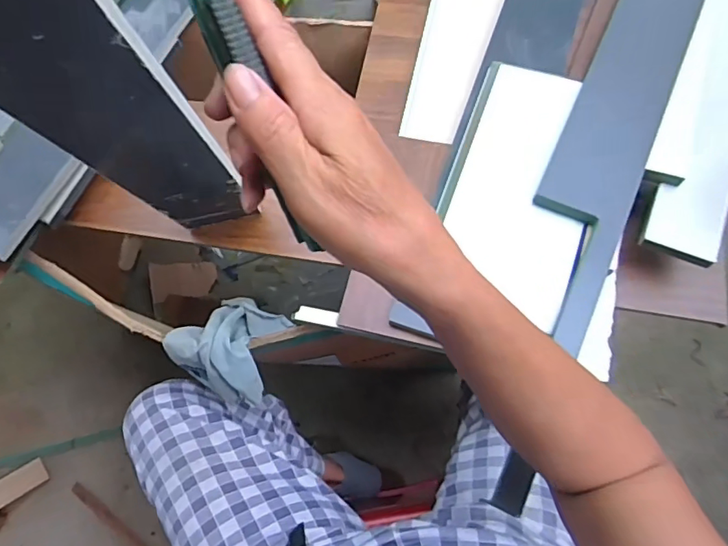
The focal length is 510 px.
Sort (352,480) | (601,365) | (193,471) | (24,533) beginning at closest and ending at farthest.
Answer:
(601,365)
(193,471)
(352,480)
(24,533)

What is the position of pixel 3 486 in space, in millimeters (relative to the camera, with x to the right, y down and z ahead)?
(-740, 437, 1056)

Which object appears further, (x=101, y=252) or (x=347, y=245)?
(x=101, y=252)

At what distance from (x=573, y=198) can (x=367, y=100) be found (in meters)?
0.31

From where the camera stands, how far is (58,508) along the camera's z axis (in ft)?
3.55

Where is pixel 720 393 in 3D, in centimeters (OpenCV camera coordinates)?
(82.3, 27.7, 118.0)

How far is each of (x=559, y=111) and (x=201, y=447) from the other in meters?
0.57

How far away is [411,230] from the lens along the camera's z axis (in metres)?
0.20

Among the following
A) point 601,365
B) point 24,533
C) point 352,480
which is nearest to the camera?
point 601,365

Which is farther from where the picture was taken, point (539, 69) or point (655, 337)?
point (655, 337)

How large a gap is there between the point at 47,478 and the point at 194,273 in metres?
0.52

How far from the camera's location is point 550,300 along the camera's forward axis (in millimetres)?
500

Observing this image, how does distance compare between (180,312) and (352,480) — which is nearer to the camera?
(352,480)

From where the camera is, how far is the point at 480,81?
0.60 m

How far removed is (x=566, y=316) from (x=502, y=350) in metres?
0.26

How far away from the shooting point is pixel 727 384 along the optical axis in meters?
1.17

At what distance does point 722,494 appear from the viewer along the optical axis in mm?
1103

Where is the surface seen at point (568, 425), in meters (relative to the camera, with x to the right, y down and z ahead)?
(0.112, 0.084, 0.281)

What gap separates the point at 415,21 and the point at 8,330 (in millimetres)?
1172

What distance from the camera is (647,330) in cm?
118.9

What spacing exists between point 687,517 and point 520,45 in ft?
1.74

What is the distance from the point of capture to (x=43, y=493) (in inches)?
42.66

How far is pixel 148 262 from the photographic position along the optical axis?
118.6 centimetres
